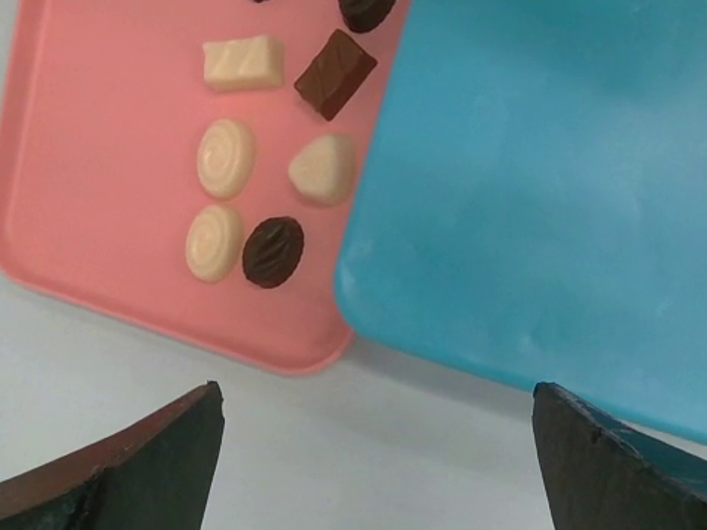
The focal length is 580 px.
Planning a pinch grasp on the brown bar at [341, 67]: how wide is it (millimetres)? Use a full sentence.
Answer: The estimated width of the brown bar at [341, 67] is 23 mm.
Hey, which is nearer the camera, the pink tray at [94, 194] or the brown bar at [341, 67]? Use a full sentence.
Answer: Depth-wise, of the pink tray at [94, 194] and the brown bar at [341, 67], the nearer is the brown bar.
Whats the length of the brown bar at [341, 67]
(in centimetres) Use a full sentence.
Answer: Measured end to end, the brown bar at [341, 67] is approximately 3.3 cm.
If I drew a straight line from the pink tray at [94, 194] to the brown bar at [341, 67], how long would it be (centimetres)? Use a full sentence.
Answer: In the real scene, the pink tray at [94, 194] and the brown bar at [341, 67] are separated by 15.1 cm, point to point.
